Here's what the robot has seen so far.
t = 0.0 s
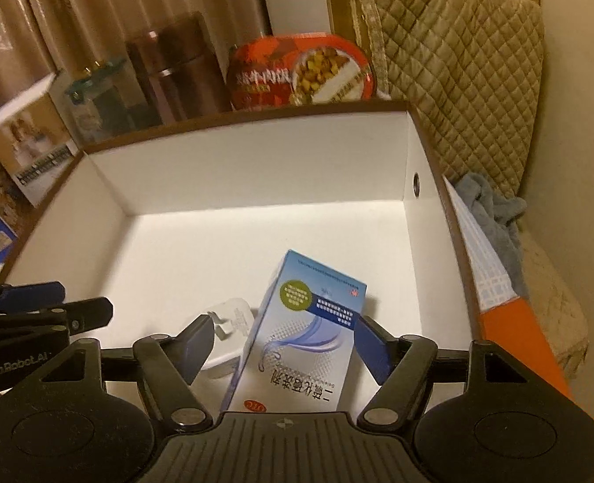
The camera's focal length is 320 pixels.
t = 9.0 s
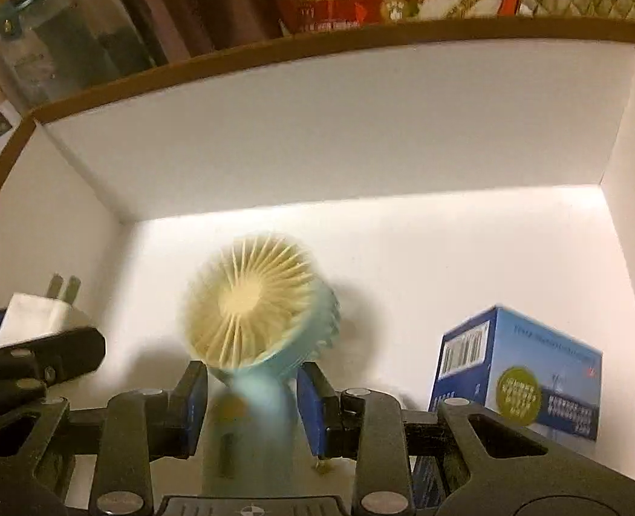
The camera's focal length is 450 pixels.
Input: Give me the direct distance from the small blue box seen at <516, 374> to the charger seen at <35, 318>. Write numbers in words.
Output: eighteen centimetres
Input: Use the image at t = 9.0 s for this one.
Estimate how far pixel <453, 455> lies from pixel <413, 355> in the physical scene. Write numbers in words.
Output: fifteen centimetres
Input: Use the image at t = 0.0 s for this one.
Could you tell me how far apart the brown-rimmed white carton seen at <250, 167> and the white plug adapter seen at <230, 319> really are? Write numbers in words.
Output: fifteen centimetres
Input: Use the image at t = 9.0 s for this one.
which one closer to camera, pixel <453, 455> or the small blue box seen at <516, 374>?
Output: pixel <453, 455>
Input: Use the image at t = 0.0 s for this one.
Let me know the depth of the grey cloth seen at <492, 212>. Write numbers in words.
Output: fifty-three centimetres
